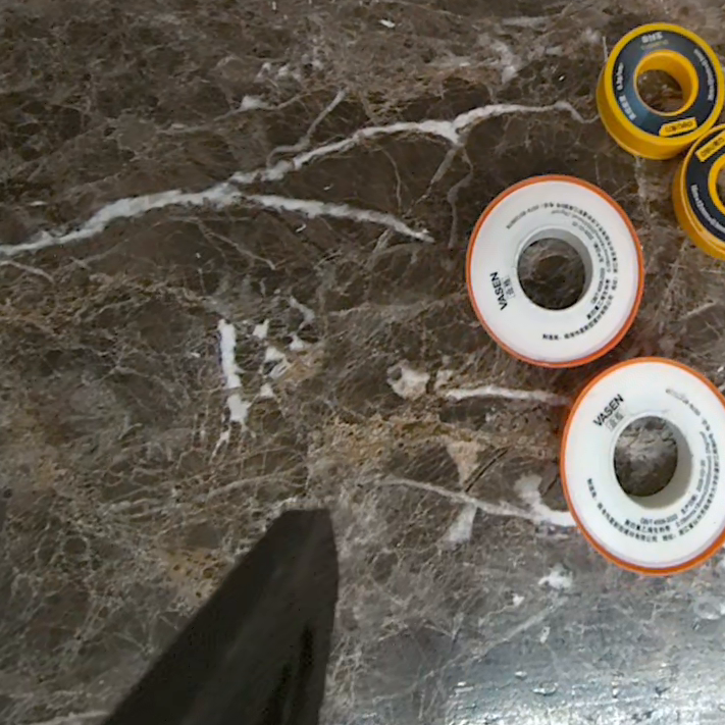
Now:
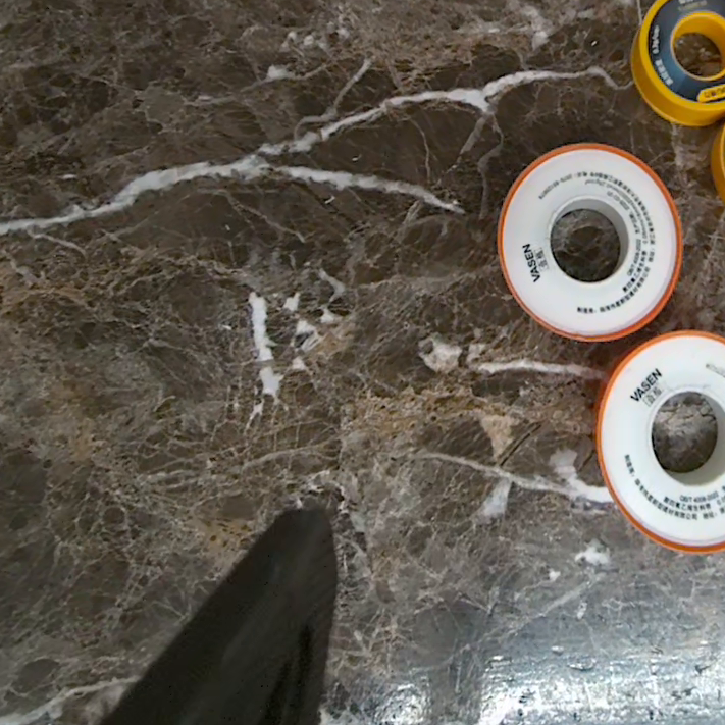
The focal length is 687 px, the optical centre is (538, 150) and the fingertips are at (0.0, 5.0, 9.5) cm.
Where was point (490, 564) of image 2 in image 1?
[455, 589]
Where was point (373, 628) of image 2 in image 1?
[337, 656]
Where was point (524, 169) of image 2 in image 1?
[492, 199]
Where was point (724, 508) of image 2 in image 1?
[683, 530]
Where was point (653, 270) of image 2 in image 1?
[616, 298]
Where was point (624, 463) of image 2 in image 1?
[587, 487]
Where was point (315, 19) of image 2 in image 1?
[290, 51]
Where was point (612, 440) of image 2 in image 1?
[576, 464]
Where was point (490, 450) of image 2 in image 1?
[457, 475]
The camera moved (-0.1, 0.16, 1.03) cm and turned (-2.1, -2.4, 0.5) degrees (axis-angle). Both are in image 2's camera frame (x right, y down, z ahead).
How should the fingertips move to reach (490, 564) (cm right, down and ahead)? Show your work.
Match in image 1: (455, 589)
Lens distortion: small, but non-square pixels can throw off triangulation
Depth ≈ 26.2 cm
Right of the camera ≈ -1.8 cm
Down from the camera ≈ 14.8 cm
Offset = (right, down, depth) − fingertips = (-1.8, 14.8, 26.2) − (0.0, 5.0, 9.5) = (-1.8, 9.8, 16.7) cm
If I closed now, would that point be between the fingertips? no
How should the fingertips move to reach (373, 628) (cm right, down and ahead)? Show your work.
Match in image 1: (337, 656)
Lens distortion: small, but non-square pixels can throw off triangulation
Depth ≈ 25.6 cm
Right of the camera ≈ -6.2 cm
Down from the camera ≈ 16.7 cm
Offset = (right, down, depth) − fingertips = (-6.2, 16.7, 25.6) − (0.0, 5.0, 9.5) = (-6.2, 11.7, 16.1) cm
If I closed now, would that point be between the fingertips? no
